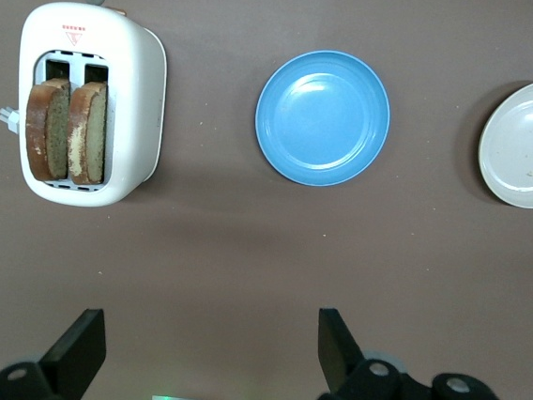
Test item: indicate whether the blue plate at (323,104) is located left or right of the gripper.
Should be right.
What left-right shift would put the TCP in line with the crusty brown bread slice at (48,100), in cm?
17.2 centimetres to the left, roughly.
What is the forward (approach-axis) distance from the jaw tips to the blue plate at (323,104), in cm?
Estimated 39.4 centimetres.
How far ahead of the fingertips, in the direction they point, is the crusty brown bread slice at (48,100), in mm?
I'd say 197 millimetres.
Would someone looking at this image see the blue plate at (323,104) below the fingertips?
No.
